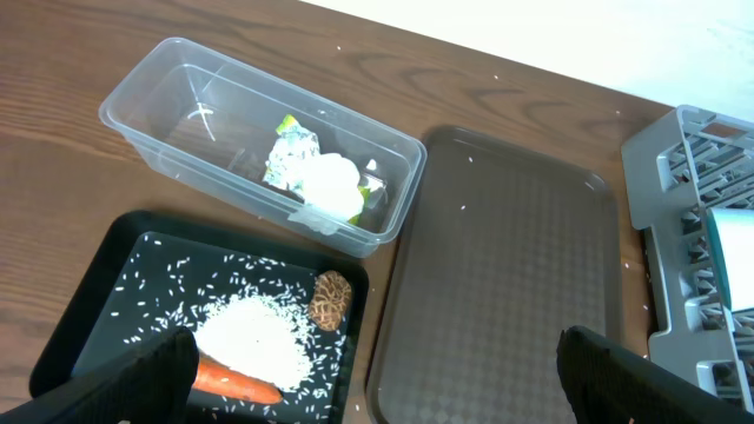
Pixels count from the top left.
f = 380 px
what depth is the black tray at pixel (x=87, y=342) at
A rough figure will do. It's roughly 0.37 m from the lens.
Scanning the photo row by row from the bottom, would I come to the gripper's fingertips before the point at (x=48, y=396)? No.
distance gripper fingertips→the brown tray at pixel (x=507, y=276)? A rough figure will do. Distance is 0.43 m.
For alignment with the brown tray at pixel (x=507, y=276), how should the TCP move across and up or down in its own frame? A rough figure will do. Aligning the claw with the brown tray at pixel (x=507, y=276) in gripper coordinates takes 0.16 m to the right and 0.22 m down.
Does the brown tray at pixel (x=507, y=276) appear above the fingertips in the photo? Yes.
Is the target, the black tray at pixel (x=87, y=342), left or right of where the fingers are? From what I can see, left.
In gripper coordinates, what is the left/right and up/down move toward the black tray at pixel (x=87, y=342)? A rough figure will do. Shift 0.29 m to the left and 0.21 m down.
